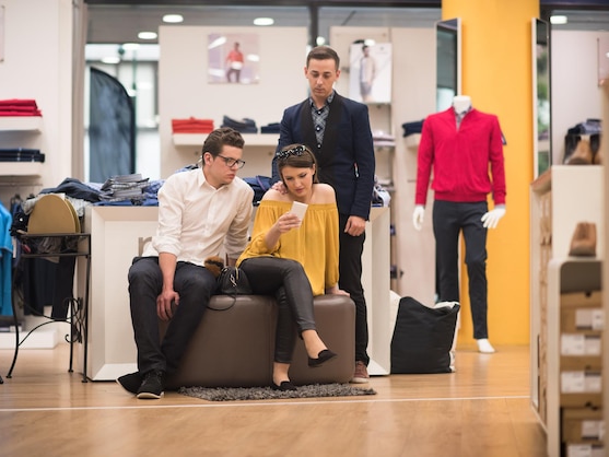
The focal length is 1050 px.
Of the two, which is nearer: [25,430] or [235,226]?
[25,430]

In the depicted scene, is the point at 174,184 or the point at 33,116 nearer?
the point at 174,184

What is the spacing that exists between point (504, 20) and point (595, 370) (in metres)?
4.74

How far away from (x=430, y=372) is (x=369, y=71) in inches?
148

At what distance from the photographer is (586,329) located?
264cm

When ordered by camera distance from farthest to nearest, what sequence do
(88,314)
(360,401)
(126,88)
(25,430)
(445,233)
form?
(126,88)
(445,233)
(88,314)
(360,401)
(25,430)

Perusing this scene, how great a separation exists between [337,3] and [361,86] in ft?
2.91

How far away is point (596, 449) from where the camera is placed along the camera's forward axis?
8.60 ft

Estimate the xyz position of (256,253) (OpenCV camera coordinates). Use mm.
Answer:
(-202, 103, 4427)

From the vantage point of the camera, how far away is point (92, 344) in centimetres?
490

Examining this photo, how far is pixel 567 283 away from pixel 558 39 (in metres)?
6.14

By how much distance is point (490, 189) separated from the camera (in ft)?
21.7

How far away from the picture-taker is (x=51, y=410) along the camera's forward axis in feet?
12.7

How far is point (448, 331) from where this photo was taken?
17.2 ft

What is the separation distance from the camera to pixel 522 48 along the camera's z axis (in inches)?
277

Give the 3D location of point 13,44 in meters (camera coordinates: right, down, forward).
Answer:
(-2.14, -1.35, 7.71)

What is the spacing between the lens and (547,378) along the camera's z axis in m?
3.04

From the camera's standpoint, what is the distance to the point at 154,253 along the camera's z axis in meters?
4.59

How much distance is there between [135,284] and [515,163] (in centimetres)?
346

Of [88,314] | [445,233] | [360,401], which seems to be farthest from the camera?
[445,233]

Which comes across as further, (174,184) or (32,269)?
(32,269)

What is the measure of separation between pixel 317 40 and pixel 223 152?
4475 mm

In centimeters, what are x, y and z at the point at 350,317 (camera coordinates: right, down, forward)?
(20, 38, 455)
